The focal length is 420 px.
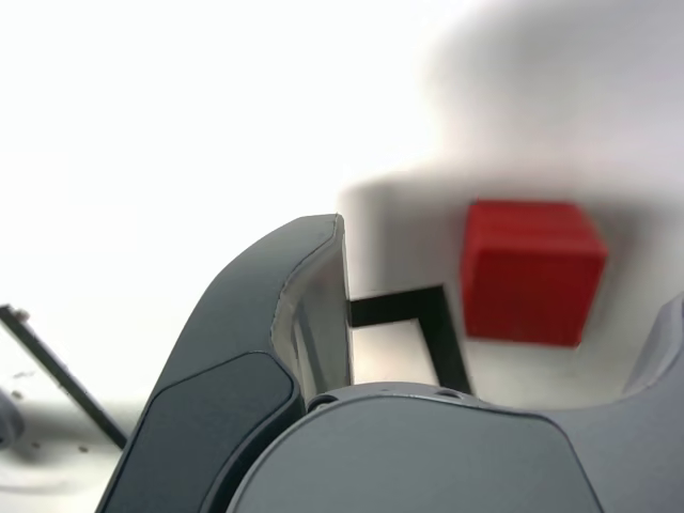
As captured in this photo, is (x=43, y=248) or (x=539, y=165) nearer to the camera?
(x=539, y=165)

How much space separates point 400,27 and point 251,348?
12.2 centimetres

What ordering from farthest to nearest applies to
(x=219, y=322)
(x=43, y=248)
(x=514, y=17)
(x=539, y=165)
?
(x=43, y=248) > (x=539, y=165) > (x=514, y=17) > (x=219, y=322)

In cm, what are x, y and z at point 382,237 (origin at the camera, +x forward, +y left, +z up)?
(18.7, -1.9, 0.9)

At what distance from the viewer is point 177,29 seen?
0.517 ft

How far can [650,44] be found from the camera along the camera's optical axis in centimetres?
13.1

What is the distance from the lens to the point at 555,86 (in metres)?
0.14

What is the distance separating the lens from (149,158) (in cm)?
19.0

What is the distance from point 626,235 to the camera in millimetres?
164

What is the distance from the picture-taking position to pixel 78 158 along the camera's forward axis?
0.20 m

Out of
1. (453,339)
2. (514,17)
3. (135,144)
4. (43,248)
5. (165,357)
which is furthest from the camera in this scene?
(165,357)

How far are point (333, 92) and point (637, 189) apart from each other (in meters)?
0.12

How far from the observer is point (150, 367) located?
0.27m

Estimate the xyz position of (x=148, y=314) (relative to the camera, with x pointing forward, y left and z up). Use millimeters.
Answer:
(245, 112, -34)

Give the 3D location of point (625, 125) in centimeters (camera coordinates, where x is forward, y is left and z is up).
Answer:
(14.4, -10.0, 4.6)

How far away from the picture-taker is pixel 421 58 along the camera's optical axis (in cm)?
14.6

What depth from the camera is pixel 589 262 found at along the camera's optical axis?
13.2cm

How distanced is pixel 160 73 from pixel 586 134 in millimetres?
165

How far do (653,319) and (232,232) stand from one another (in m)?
0.20

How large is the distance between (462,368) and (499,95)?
0.446ft

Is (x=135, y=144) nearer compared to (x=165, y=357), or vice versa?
(x=135, y=144)
